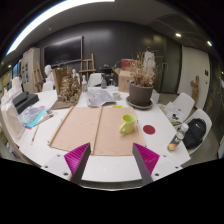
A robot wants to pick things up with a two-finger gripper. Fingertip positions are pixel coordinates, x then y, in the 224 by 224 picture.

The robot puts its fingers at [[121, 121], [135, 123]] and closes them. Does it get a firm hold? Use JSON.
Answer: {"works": true}

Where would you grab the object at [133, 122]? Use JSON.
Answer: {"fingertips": [[120, 122], [135, 125]]}

